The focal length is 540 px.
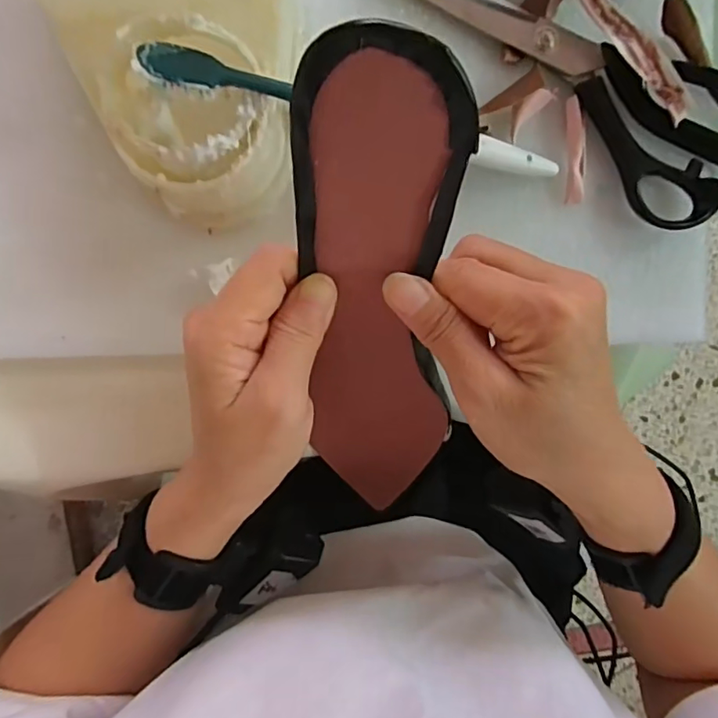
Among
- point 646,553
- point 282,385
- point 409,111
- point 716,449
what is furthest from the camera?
point 716,449

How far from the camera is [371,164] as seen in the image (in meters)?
0.175

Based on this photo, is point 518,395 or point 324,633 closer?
point 518,395

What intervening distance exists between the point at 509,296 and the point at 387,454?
13.8cm

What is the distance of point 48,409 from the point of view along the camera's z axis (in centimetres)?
28.9

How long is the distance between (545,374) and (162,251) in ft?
0.668

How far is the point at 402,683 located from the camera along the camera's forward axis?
209mm

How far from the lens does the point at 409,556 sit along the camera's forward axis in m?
0.345

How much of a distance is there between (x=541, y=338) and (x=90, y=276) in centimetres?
22.6

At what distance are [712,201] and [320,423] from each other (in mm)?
228

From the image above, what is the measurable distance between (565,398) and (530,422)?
0.015 m

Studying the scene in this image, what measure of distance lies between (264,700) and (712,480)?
3.431ft

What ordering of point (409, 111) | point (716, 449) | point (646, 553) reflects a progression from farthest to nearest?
point (716, 449) → point (646, 553) → point (409, 111)

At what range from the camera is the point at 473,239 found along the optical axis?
0.212 meters

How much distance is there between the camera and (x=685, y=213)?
270 millimetres

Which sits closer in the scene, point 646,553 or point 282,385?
point 282,385

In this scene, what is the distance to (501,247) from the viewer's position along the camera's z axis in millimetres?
205

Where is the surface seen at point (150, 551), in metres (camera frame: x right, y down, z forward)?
(-0.096, 0.091, 0.254)

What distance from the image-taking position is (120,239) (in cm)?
28.8

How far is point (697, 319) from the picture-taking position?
0.899 feet

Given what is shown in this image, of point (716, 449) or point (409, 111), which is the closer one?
point (409, 111)

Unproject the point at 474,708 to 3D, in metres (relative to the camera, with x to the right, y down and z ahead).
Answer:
(0.047, 0.142, 0.205)

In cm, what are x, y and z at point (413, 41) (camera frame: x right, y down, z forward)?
(1.5, -8.2, 14.9)
